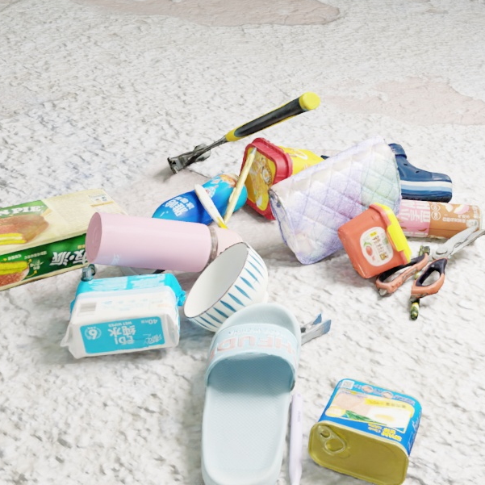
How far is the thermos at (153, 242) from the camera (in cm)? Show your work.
Opposite edges: (88, 225), (241, 241)
Real size parallel to the image plane ≈ 20.2 cm
Apparent size = sqrt((241 - 88)^2 + (241 - 225)^2) = 154 px
Focal length ≈ 740 px
Distance from the camera = focal length * real size / apparent size = 740 * 20.2 / 154 = 97.1 cm
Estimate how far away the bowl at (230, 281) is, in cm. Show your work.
Opposite edges: (183, 314), (264, 263)
Real size parallel to the image plane ≈ 12.0 cm
Apparent size = sqrt((264 - 183)^2 + (314 - 263)^2) = 96 px
Distance from the camera = focal length * real size / apparent size = 740 * 12.0 / 96 = 92.5 cm
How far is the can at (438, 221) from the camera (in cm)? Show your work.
Opposite edges: (396, 216), (481, 222)
Real size parallel to the image plane ≈ 13.4 cm
Apparent size = sqrt((481 - 396)^2 + (222 - 216)^2) = 85 px
Distance from the camera = focal length * real size / apparent size = 740 * 13.4 / 85 = 116.7 cm
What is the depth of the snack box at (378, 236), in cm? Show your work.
Opposite edges: (370, 204), (400, 265)
Real size parallel to the image plane ≈ 9.6 cm
Apparent size = sqrt((400 - 370)^2 + (265 - 204)^2) = 68 px
Distance from the camera = focal length * real size / apparent size = 740 * 9.6 / 68 = 104.5 cm
